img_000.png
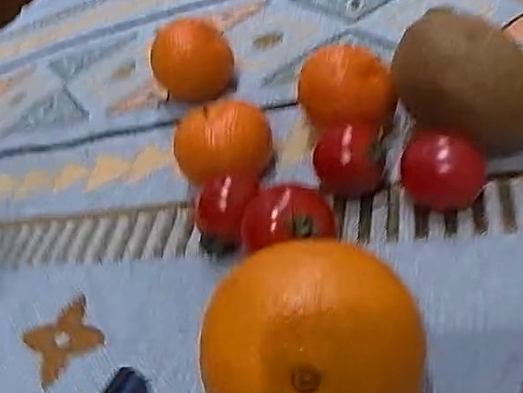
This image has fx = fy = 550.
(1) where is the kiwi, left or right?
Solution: right
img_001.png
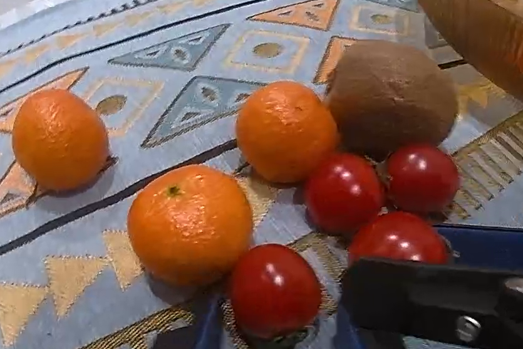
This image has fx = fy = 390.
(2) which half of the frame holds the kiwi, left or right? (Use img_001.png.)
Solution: right
